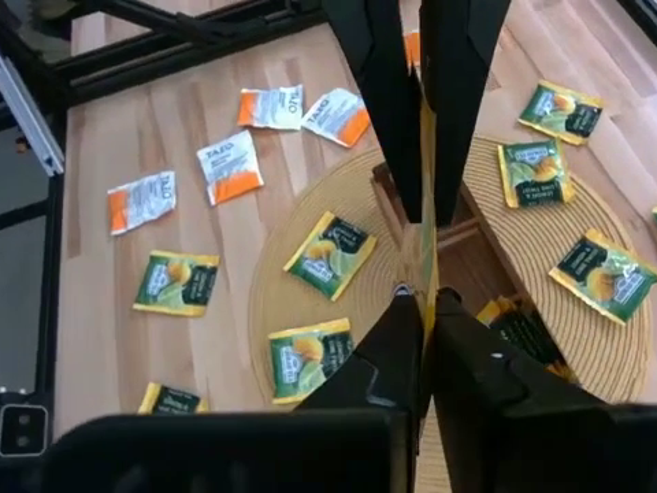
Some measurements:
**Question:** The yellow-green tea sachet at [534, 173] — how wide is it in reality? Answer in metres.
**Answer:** around 0.065 metres

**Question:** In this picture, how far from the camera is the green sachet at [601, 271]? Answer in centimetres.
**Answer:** around 40.0 centimetres

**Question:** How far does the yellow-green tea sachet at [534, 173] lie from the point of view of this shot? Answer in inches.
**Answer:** around 17.8 inches

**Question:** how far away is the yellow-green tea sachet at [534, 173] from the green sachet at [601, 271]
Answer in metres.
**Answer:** around 0.118 metres

